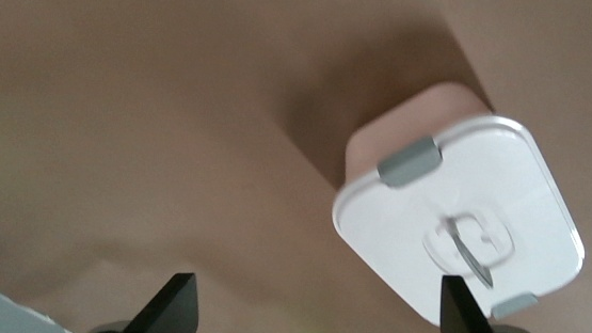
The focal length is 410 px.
left or right from the jaws to the box at [532, 190]:
Right
the box at [532, 190] forward distance from tips along the gripper's axis:
30 cm
